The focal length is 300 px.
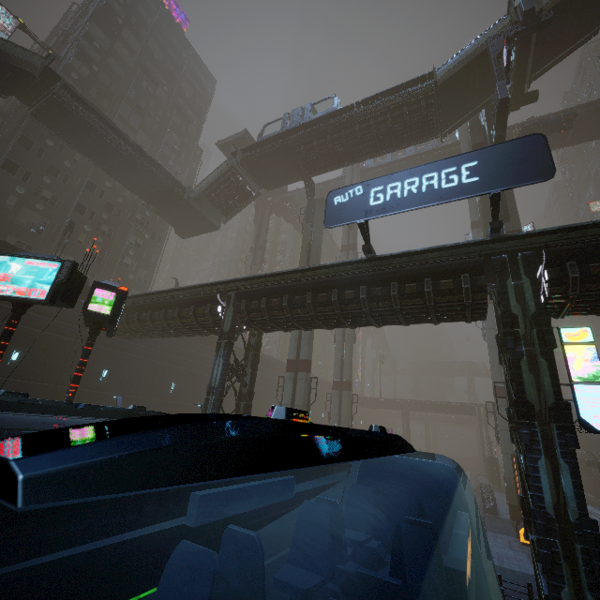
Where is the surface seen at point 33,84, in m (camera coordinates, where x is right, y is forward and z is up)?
(-20.57, 23.14, 16.60)

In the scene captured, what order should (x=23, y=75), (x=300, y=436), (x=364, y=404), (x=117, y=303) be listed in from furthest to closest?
1. (x=364, y=404)
2. (x=23, y=75)
3. (x=117, y=303)
4. (x=300, y=436)

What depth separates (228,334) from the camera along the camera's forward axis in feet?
54.6

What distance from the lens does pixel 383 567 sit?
16.5 feet

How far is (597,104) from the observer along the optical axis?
3388 centimetres

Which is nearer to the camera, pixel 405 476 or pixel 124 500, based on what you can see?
pixel 405 476

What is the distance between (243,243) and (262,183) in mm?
45872

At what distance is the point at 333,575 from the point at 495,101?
83.4 ft

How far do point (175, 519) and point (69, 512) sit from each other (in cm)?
1027

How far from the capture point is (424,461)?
6.16 m

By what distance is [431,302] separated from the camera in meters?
12.1

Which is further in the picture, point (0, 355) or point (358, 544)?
point (0, 355)

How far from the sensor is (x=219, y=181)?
105 ft

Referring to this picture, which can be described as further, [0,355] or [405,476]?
[0,355]

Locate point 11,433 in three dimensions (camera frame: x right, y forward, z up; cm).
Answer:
(-642, 668, -297)

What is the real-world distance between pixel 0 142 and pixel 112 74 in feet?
56.1

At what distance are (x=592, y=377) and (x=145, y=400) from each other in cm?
2832

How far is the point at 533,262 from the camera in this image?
36.1 feet

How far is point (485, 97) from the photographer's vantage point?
24.7 metres

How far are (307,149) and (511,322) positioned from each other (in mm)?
23412

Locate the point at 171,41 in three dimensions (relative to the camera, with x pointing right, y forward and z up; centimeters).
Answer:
(-2010, 4678, 4028)

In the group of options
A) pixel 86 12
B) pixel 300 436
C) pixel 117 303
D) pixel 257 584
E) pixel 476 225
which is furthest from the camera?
pixel 86 12

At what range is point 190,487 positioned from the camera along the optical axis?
338 inches
